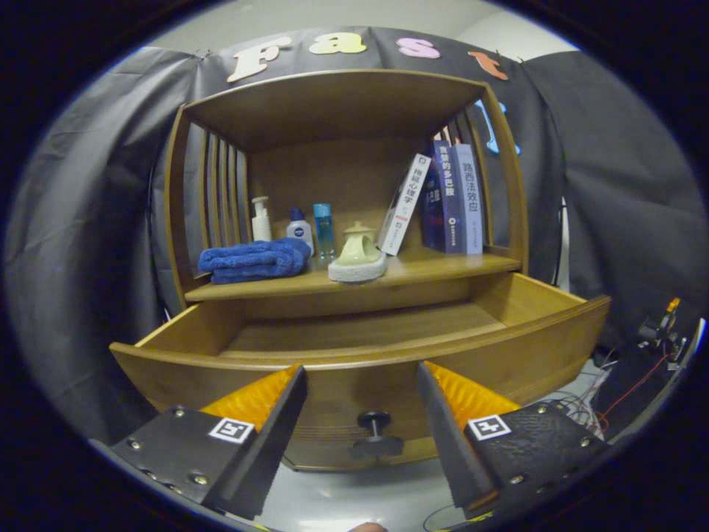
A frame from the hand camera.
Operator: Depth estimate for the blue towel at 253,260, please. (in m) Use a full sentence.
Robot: From the viewpoint of this photo, the blue towel at 253,260 is 0.35 m away.
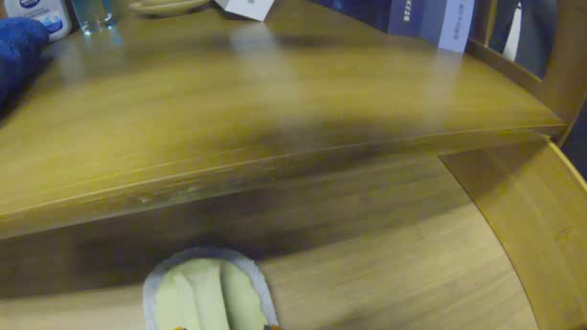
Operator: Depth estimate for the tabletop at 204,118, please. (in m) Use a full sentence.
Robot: From the viewpoint of this photo, the tabletop at 204,118 is 0.11 m away.
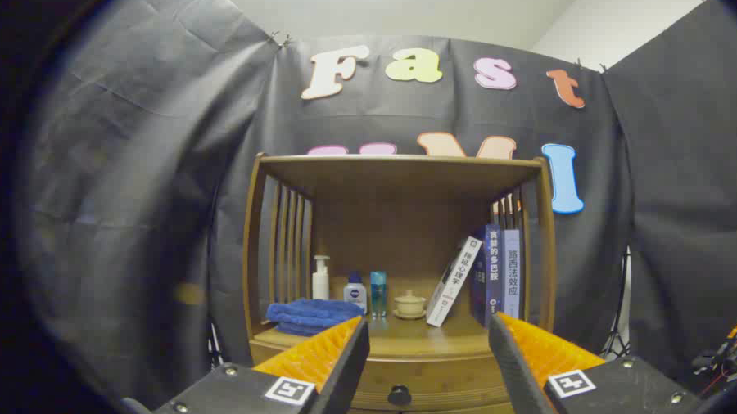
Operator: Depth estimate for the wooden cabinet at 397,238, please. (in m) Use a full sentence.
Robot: From the viewpoint of this photo, the wooden cabinet at 397,238 is 0.77 m away.
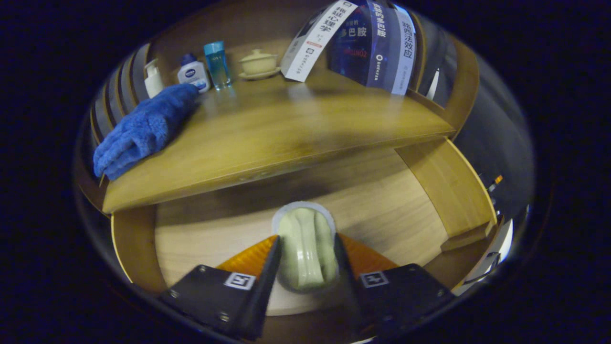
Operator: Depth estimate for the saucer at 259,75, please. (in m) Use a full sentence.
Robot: From the viewpoint of this photo, the saucer at 259,75 is 0.22 m away.
